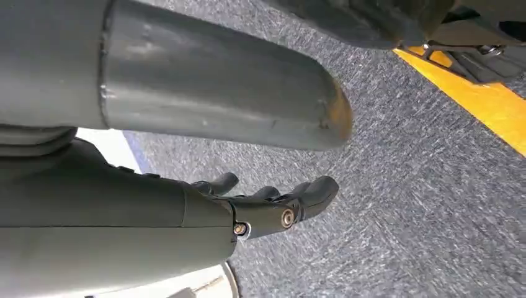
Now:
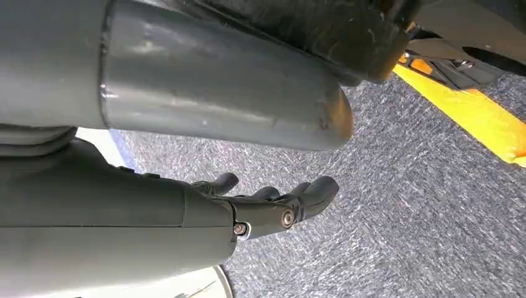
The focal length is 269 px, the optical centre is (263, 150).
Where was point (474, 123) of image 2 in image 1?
[495, 119]
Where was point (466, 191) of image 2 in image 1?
[485, 190]
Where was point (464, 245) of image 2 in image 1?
[481, 247]
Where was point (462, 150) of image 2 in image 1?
[482, 147]
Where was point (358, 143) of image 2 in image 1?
[371, 139]
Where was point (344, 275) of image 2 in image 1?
[353, 274]
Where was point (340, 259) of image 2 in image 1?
[349, 258]
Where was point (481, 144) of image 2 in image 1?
[503, 141]
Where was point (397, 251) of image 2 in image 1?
[409, 251]
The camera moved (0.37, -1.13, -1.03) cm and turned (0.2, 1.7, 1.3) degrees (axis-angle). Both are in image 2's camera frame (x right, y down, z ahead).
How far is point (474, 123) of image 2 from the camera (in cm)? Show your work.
Same point in image 1: (495, 119)
Lens distortion: small
Corrected for the turn = (495, 119) rotated by (-0.2, -1.7, -1.3) degrees = (481, 116)
Parallax in x = 481 - 474 = 7 px, too small to triangulate
Estimated depth ≈ 45.4 cm
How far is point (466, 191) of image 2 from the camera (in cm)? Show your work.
Same point in image 1: (485, 190)
Lens distortion: small
Corrected for the turn = (485, 190) rotated by (-0.2, -1.7, -1.3) degrees = (473, 185)
Parallax in x = 473 - 466 = 7 px, too small to triangulate
Estimated depth ≈ 47.2 cm
